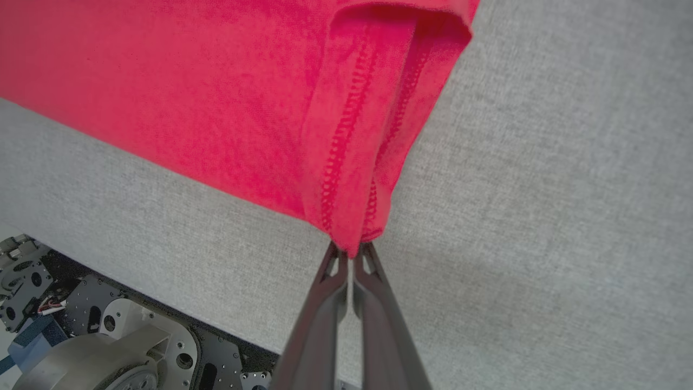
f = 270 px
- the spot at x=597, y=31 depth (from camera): 10.6 centimetres
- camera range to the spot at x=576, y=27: 10.7 centimetres
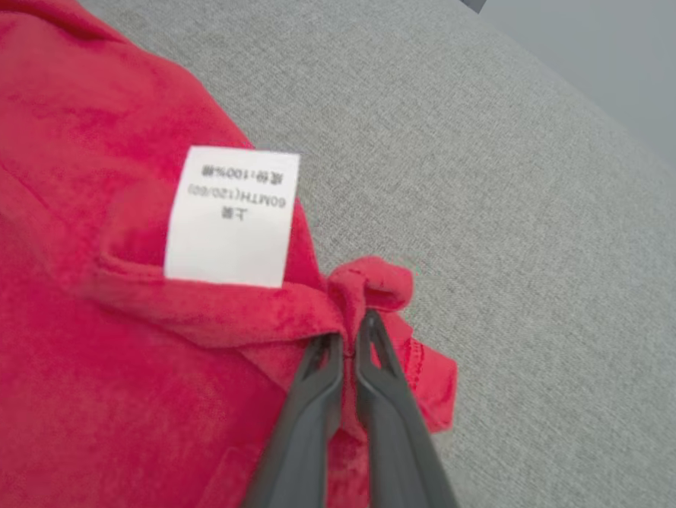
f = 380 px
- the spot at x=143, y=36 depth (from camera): 16.7 centimetres
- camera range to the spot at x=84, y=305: 10.3 centimetres
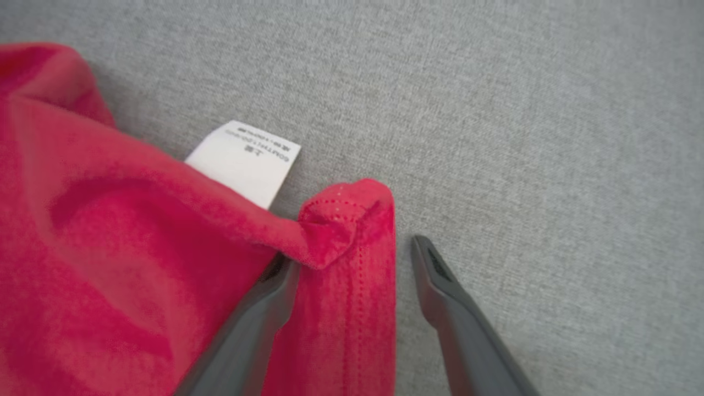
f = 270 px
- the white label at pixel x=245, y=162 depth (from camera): 9.2 centimetres
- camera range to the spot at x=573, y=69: 11.2 centimetres
